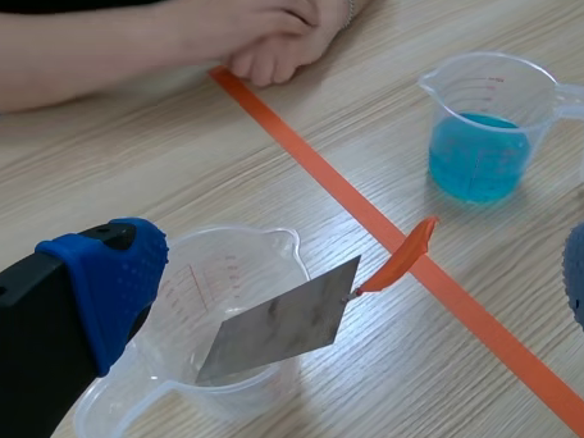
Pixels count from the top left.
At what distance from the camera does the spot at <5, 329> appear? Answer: 7.2 cm
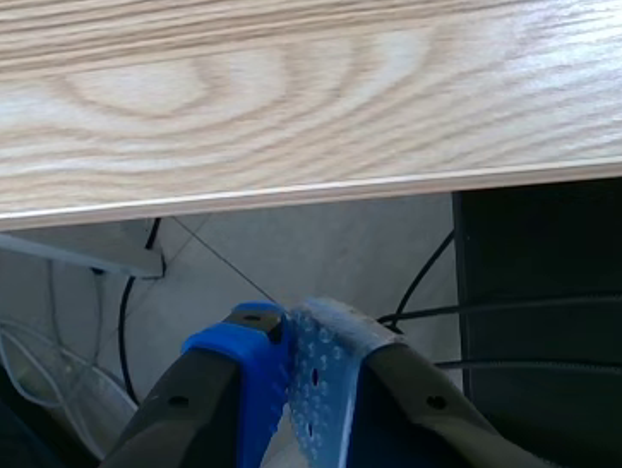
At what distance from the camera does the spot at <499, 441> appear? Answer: 8.2 cm
